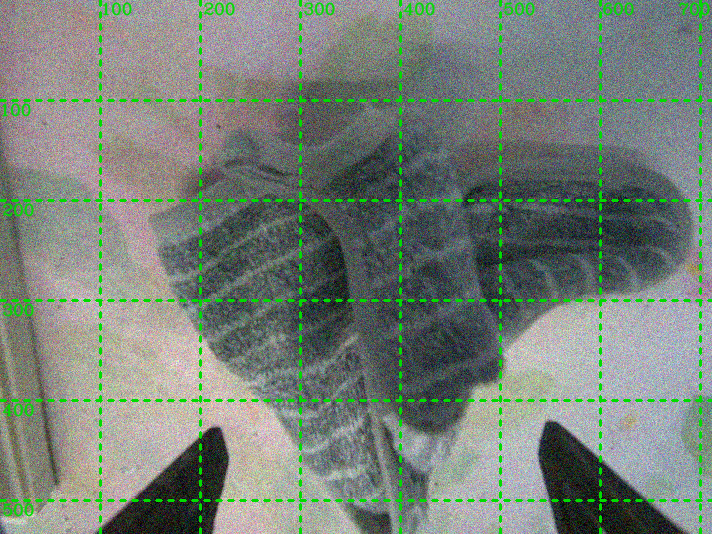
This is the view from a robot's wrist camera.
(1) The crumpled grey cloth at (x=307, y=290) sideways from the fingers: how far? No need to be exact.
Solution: left 1 inch
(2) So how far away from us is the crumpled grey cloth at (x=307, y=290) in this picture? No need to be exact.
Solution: 4 inches
